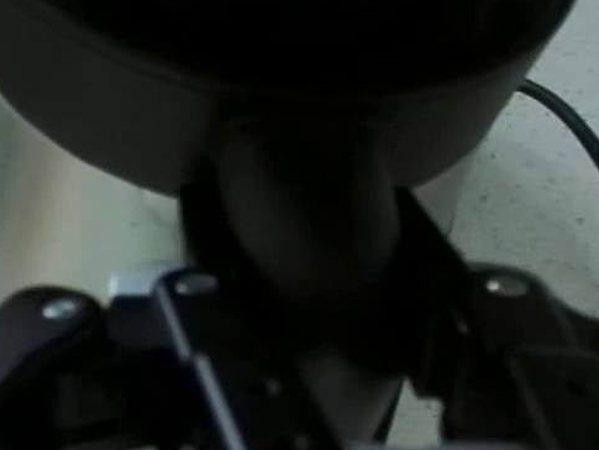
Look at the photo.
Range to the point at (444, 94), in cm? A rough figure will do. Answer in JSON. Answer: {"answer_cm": 16}
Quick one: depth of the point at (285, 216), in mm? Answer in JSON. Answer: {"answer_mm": 139}
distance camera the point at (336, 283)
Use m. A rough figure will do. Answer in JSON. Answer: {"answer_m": 0.14}
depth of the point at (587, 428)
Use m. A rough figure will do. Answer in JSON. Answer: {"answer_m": 0.10}
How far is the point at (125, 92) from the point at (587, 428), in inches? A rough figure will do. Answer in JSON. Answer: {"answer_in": 3}
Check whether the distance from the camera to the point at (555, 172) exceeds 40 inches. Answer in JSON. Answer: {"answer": false}
